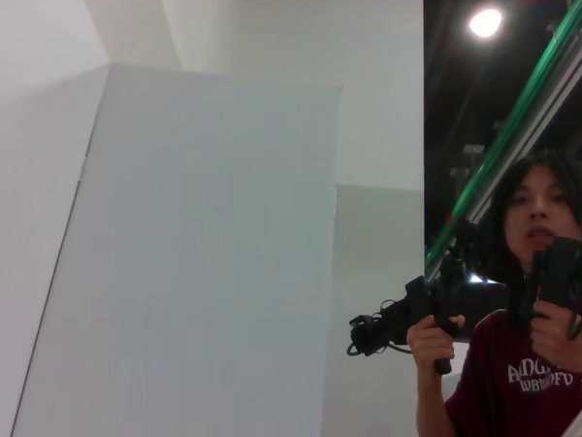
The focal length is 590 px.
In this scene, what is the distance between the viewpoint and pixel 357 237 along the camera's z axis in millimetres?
2036

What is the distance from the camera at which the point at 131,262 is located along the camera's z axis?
0.852 metres

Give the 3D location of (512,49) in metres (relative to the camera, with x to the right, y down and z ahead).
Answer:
(1.464, -1.120, 3.959)

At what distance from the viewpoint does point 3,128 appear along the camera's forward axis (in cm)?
68.1

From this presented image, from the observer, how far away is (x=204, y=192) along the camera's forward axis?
90.8 cm

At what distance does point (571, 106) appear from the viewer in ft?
14.291

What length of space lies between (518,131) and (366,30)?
69.62 inches

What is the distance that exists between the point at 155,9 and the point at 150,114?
56.1 centimetres

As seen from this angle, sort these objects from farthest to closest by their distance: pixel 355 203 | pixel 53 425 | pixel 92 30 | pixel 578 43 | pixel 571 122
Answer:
1. pixel 571 122
2. pixel 578 43
3. pixel 355 203
4. pixel 92 30
5. pixel 53 425

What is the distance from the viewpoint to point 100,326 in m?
0.811

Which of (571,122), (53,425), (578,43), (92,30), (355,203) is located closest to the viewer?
(53,425)

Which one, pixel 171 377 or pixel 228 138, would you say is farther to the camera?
pixel 228 138

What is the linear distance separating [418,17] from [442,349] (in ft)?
6.102

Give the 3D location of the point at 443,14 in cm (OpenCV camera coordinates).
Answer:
(99.3, -133.0, 389.2)

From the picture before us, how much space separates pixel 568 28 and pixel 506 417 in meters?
2.675

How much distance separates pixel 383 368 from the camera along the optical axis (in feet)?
6.082

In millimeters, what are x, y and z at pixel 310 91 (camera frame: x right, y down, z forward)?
(34, -215, 1003)

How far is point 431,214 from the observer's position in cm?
631.6

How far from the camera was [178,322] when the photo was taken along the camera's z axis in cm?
82.2

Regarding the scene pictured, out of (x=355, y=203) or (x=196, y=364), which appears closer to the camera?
(x=196, y=364)

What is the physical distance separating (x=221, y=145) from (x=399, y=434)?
47.69 inches

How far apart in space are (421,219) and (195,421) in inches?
57.30

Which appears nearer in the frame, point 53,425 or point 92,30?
point 53,425
